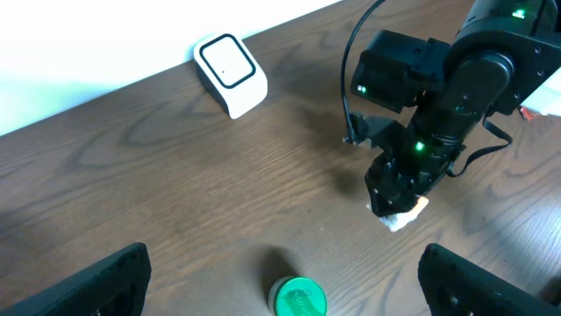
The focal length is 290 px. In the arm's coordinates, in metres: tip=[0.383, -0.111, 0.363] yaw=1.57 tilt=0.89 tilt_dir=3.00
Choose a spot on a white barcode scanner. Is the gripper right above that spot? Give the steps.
White barcode scanner: at (230, 74)
Going straight down, the gripper lands at: (241, 278)
Offset right in the image: about -0.040 m
Offset up in the image: about 0.316 m
Image right, in the arm's axes = (cos(yaw), sin(yaw)) = (cos(1.57), sin(1.57)) = (0.001, 1.000)
Image up, in the arm's axes = (-sin(yaw), cos(yaw)) = (-1.000, 0.001)
Move = offset right * image right + offset up * image up = -0.040 * (0.001, 1.000) + 0.316 * (-1.000, 0.001) = (-0.316, -0.040) m
New position = tip + move = (0.383, -0.111) + (-0.316, -0.040) = (0.067, -0.151) m
Distance to move = sqrt((-0.316)^2 + (-0.040)^2) = 0.319 m
Lined up (within 0.02 m)? 0.319 >= 0.02, so no
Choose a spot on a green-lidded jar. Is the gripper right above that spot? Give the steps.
Green-lidded jar: at (296, 295)
Going straight down, the gripper lands at: (241, 278)
Offset right in the image: about 0.067 m
Offset up in the image: about -0.020 m
Image right, in the arm's axes = (cos(yaw), sin(yaw)) = (cos(1.57), sin(1.57)) = (0.001, 1.000)
Image up, in the arm's axes = (-sin(yaw), cos(yaw)) = (-1.000, 0.001)
Move = offset right * image right + offset up * image up = 0.067 * (0.001, 1.000) + (-0.020) * (-1.000, 0.001) = (0.020, 0.067) m
New position = tip + move = (0.383, -0.111) + (0.020, 0.067) = (0.403, -0.044) m
Distance to move = sqrt(0.020^2 + 0.067^2) = 0.070 m
Lined up (within 0.02 m)? 0.070 >= 0.02, so no
